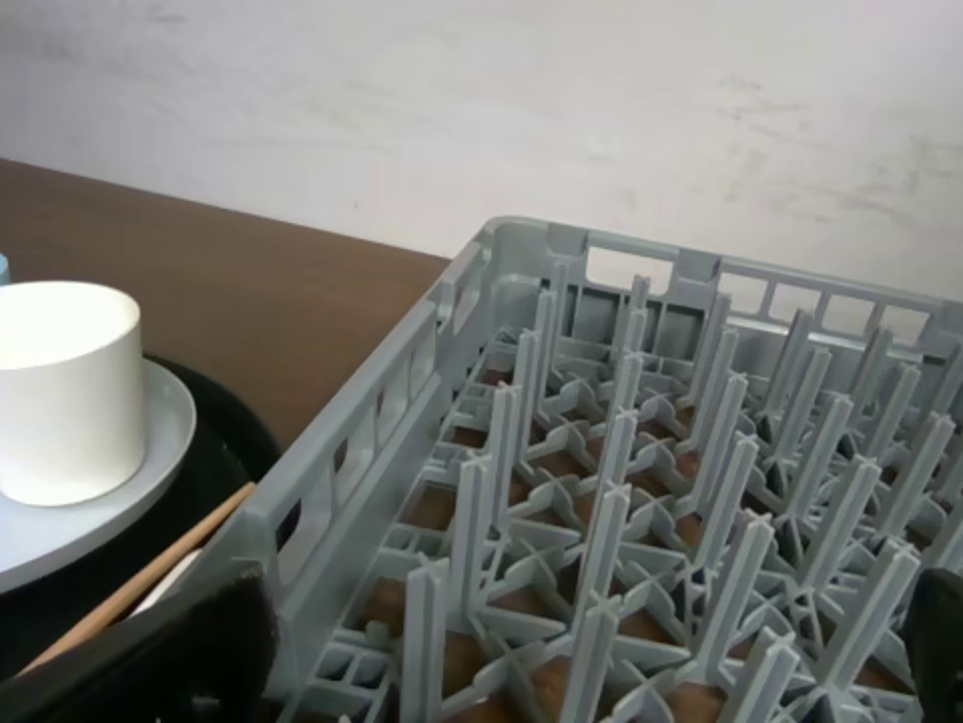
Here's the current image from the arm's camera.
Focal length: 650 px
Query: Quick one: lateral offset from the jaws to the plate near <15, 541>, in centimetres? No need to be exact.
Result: 25cm left.
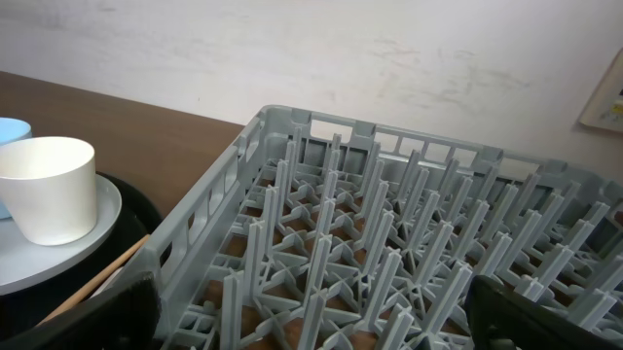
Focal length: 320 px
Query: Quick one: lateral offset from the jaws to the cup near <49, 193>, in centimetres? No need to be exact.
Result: 21cm left.
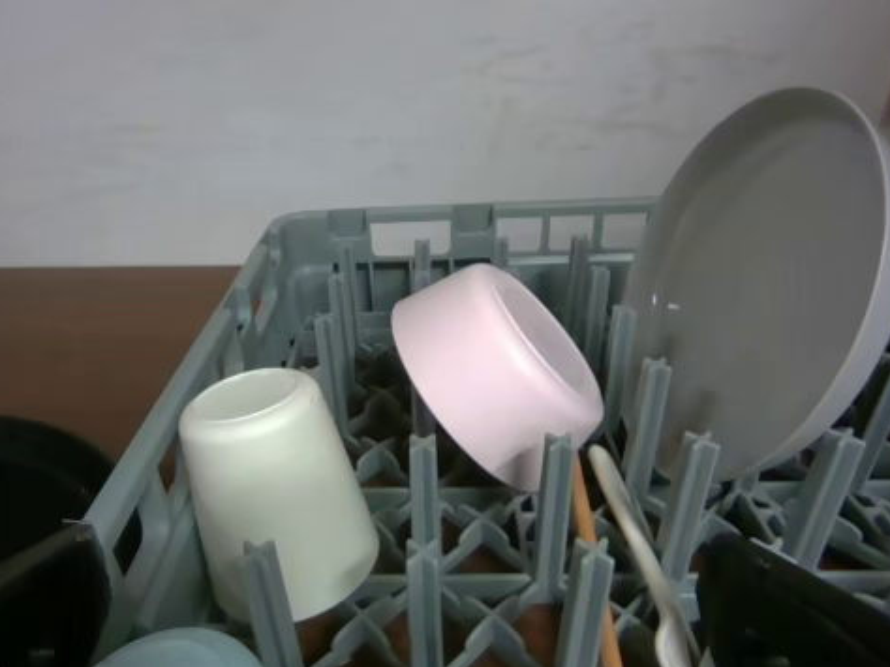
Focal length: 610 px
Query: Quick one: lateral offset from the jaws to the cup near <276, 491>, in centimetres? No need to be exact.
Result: 4cm left.
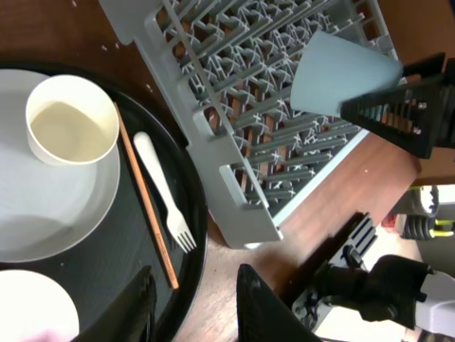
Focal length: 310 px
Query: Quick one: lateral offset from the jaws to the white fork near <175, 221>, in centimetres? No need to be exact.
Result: 3cm left.
